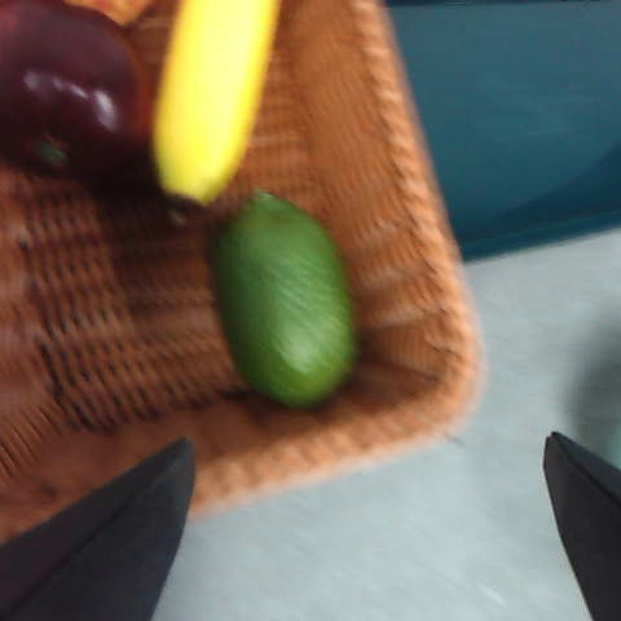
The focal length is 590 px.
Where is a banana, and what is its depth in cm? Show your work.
Position in the image: (216, 61)
Edge pixels: (161, 83), (258, 106)
Apparent size = √((258 − 161)² + (106 − 83)²) = 100 px
Physical size ≈ 4.0 cm
Distance = focal length × physical size / apparent size = 590 × 4.0 / 100 = 23.6 cm
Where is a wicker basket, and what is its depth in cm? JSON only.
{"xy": [91, 359], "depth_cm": 24.7}
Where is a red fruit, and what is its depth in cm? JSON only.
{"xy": [58, 100], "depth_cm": 21.0}
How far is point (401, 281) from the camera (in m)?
0.258
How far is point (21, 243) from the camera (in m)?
0.242
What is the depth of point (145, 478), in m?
0.102
